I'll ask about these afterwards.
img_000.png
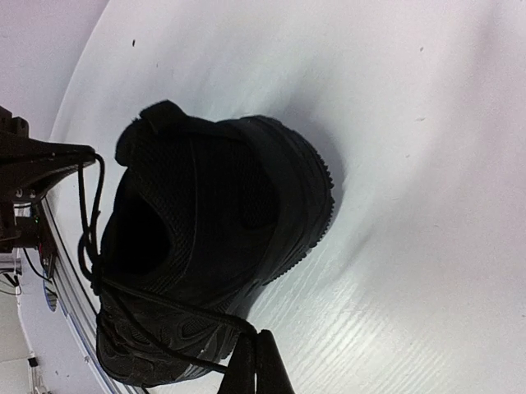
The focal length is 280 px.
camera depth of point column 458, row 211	132 millimeters
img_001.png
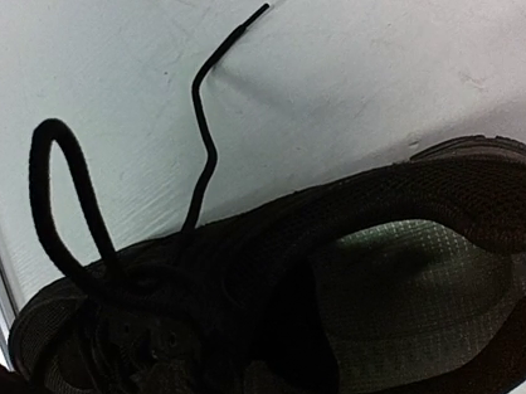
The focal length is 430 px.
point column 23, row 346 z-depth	191 millimeters
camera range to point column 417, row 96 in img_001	191 millimeters
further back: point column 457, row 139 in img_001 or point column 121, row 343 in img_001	point column 457, row 139 in img_001
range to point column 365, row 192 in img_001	112 millimeters
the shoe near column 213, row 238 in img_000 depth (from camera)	112 millimeters
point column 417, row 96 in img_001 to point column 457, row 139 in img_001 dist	27 millimeters
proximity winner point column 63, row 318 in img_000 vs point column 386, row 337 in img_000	point column 386, row 337 in img_000
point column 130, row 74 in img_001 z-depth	245 millimeters
